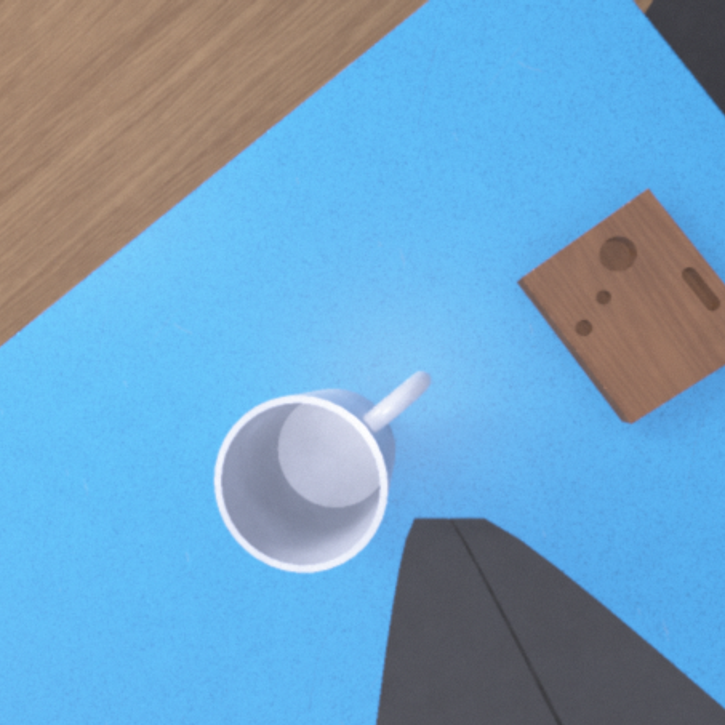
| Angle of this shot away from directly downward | 6° |
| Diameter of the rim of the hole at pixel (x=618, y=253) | 20 mm |
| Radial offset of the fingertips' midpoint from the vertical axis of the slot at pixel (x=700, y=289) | 167 mm |
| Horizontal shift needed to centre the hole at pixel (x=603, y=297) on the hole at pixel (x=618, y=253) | 25 mm |
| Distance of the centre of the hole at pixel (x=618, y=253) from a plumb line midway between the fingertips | 145 mm |
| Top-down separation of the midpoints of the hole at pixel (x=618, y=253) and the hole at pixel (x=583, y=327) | 44 mm |
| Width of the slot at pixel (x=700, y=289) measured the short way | 8 mm |
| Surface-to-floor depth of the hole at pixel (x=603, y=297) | 5 mm |
